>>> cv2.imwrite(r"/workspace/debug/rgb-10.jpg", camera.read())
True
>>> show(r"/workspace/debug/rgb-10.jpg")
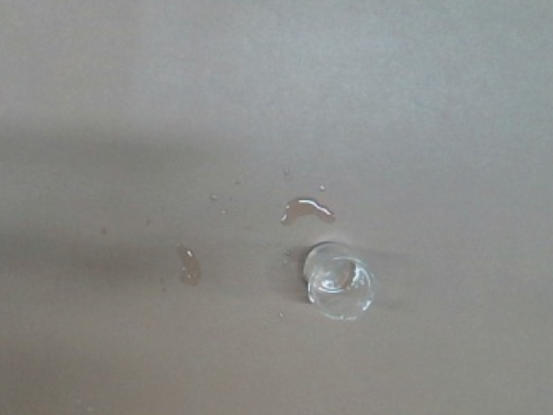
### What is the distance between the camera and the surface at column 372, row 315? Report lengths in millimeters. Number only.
540

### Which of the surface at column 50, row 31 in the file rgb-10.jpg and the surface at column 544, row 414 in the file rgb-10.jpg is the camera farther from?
surface at column 544, row 414 in the file rgb-10.jpg

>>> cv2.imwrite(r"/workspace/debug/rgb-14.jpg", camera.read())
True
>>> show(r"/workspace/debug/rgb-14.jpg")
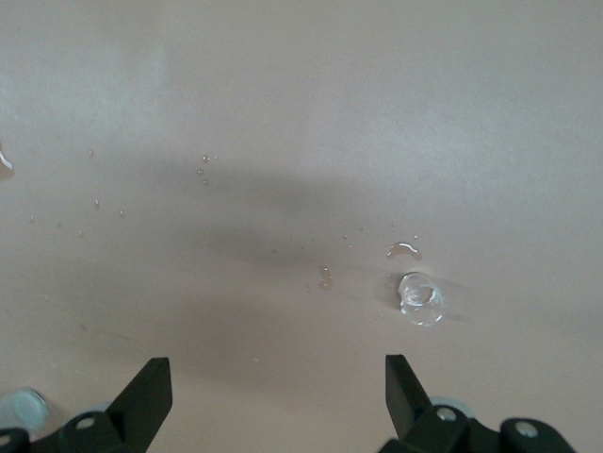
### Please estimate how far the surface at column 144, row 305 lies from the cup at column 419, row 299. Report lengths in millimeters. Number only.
398

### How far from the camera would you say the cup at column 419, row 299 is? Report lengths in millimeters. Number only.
477

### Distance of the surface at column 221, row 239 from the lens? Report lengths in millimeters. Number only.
509

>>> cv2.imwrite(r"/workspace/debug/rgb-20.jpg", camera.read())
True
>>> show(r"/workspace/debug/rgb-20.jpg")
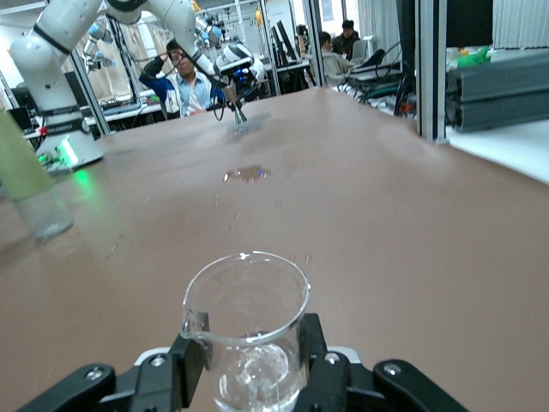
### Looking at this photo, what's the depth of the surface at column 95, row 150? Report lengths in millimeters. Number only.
1147

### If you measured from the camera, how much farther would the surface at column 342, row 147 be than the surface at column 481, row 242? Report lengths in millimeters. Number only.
402

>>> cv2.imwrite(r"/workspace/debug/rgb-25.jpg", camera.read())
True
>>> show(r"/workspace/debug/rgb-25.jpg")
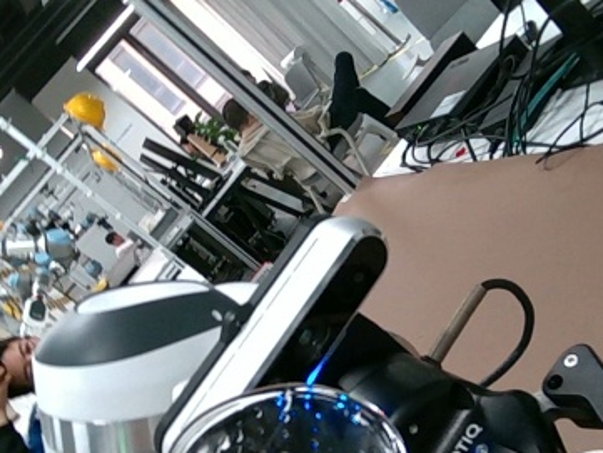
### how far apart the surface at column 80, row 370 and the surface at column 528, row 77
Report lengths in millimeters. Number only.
722

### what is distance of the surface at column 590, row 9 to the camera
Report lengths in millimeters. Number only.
858

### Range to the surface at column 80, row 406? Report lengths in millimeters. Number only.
319

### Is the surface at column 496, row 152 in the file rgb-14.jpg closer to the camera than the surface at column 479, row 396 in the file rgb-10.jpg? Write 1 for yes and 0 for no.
1

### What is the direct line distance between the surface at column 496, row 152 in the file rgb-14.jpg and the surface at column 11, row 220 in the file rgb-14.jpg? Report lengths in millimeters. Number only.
698

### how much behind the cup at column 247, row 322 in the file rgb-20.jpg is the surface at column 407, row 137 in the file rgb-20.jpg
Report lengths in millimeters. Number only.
551

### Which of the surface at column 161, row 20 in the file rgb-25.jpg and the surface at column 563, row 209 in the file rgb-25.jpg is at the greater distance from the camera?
surface at column 161, row 20 in the file rgb-25.jpg

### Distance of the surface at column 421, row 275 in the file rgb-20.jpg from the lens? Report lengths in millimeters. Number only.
334

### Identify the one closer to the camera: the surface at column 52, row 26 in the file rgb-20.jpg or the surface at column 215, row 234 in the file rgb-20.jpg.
surface at column 215, row 234 in the file rgb-20.jpg

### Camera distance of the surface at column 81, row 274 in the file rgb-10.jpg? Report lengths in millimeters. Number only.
519

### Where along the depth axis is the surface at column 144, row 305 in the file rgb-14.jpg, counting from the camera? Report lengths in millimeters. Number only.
546

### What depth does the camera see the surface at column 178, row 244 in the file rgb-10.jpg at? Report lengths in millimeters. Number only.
520

